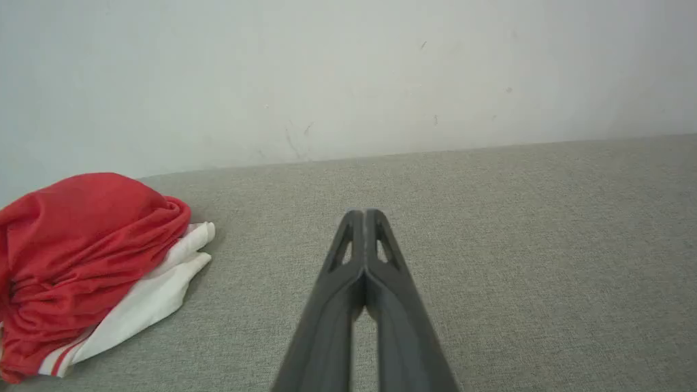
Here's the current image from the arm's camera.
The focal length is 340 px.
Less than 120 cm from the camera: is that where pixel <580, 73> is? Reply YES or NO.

YES

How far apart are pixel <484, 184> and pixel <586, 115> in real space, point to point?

37.8 cm

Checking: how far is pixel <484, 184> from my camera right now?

37.4 cm

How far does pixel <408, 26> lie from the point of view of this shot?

49.2 cm

